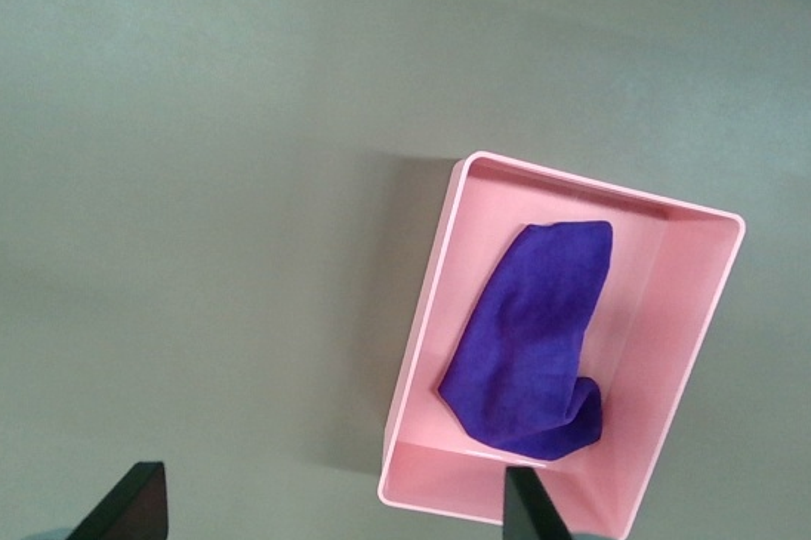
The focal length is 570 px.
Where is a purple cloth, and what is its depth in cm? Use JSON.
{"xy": [512, 386], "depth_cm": 56.7}
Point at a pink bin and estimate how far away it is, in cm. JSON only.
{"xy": [674, 246], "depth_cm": 54.3}
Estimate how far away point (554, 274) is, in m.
0.563
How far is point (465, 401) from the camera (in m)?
0.587
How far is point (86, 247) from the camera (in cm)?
54.8
